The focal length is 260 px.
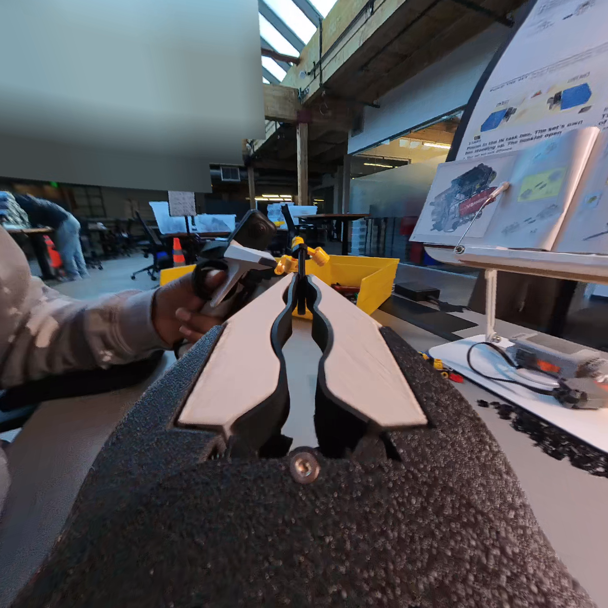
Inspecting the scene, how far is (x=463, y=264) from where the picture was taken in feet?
1.159

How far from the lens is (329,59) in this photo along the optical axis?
13.893 ft

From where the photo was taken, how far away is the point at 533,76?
0.324 meters

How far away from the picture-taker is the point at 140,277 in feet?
13.265

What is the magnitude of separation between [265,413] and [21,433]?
35.1 centimetres

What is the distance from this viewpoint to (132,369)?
349 mm

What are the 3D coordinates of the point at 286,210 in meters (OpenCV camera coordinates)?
(-0.241, -1.308, 3.565)

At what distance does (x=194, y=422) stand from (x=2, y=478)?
282mm

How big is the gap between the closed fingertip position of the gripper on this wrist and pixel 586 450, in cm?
30.4

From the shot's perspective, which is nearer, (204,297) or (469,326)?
(204,297)

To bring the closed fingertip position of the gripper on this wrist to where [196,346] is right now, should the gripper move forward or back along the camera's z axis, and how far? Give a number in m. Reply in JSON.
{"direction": "back", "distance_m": 0.066}

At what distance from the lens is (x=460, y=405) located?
6.8 cm

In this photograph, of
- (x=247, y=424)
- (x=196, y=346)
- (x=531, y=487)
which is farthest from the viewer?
(x=531, y=487)

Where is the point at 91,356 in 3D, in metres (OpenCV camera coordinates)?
(-0.266, 0.065, 0.318)

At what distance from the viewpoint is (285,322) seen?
0.332ft

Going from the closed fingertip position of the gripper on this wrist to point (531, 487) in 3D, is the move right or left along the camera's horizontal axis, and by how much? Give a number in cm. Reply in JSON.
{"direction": "right", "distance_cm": 18.0}

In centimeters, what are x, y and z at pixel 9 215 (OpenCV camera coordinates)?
(-346.1, -103.5, 299.3)

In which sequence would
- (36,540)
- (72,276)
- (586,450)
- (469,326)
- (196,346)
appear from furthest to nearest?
1. (72,276)
2. (469,326)
3. (586,450)
4. (36,540)
5. (196,346)

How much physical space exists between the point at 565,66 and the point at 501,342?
0.363m

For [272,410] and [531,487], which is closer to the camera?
[272,410]

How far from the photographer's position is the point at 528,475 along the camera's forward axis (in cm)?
21.0

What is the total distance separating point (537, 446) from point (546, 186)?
0.268m

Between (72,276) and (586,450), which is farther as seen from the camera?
(72,276)

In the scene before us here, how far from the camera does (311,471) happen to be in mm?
52

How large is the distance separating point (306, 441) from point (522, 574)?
226 mm

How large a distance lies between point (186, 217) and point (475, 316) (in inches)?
94.76

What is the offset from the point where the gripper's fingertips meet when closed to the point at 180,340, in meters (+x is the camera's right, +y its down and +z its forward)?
(-0.141, 0.056, 0.137)
